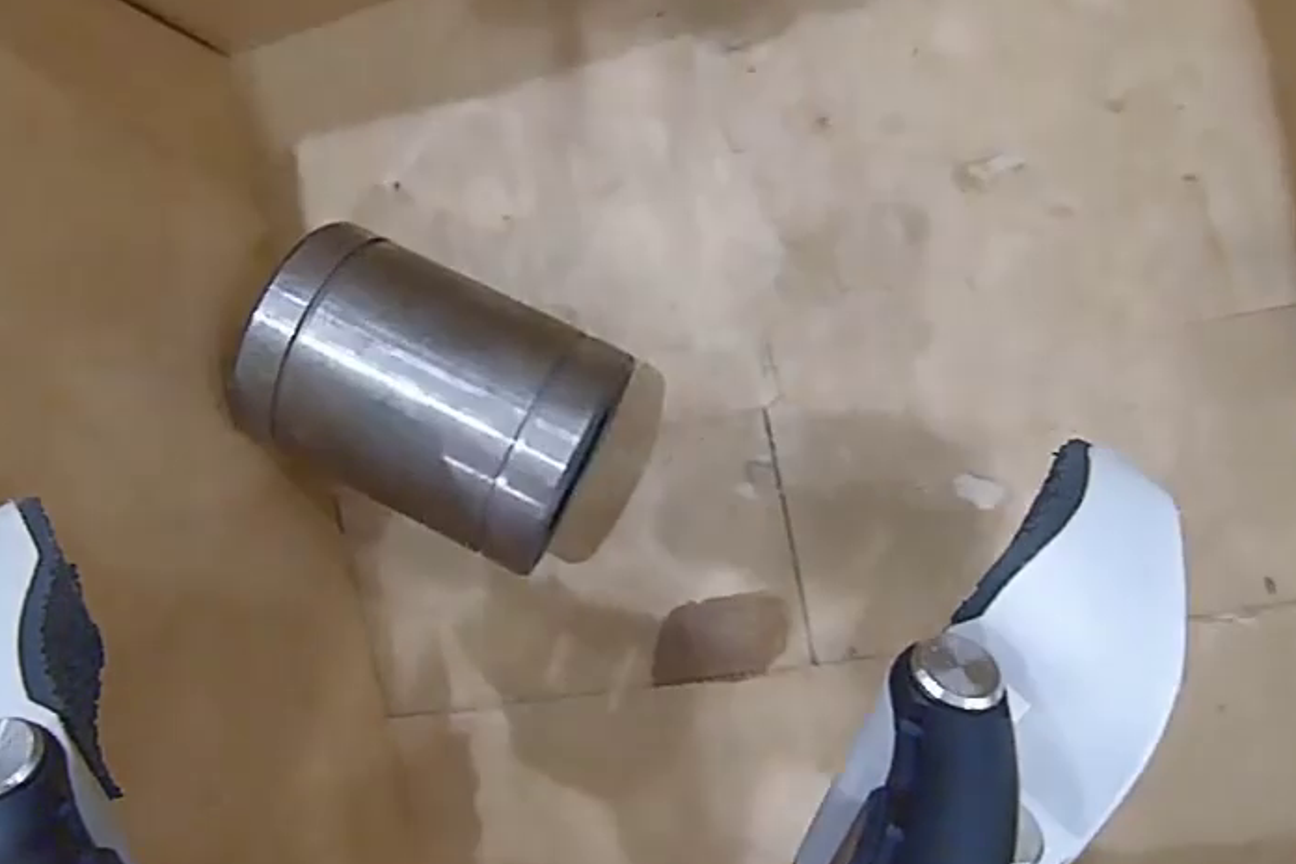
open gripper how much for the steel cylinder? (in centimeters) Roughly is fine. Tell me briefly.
roughly 5 cm
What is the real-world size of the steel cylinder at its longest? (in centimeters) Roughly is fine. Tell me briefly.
Probably 9 cm.
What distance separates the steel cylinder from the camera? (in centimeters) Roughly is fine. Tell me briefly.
Somewhere near 17 cm.
